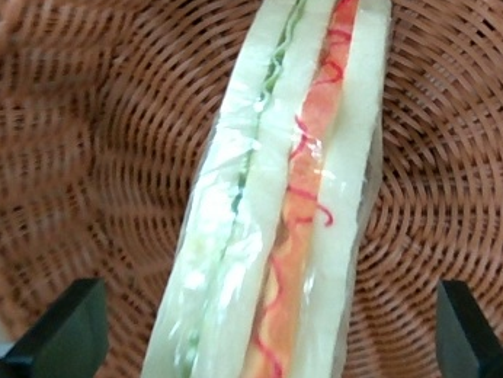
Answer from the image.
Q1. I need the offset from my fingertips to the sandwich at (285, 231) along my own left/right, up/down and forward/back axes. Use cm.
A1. Right: 0.3 centimetres, up: 2.1 centimetres, back: 1.0 centimetres.

